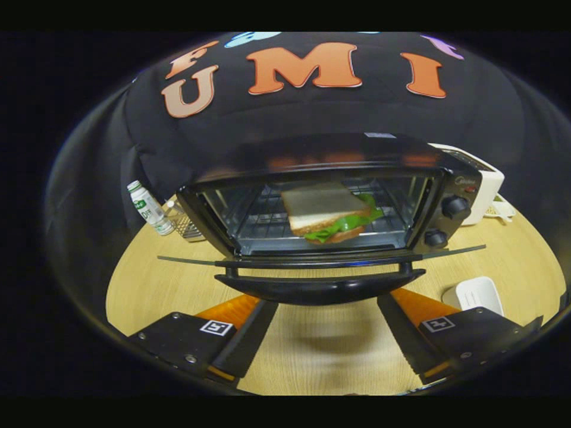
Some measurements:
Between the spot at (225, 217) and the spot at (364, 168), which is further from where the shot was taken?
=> spot at (225, 217)
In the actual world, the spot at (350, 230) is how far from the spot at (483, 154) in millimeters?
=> 702
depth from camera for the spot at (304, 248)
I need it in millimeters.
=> 304
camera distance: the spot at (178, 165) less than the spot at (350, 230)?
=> no
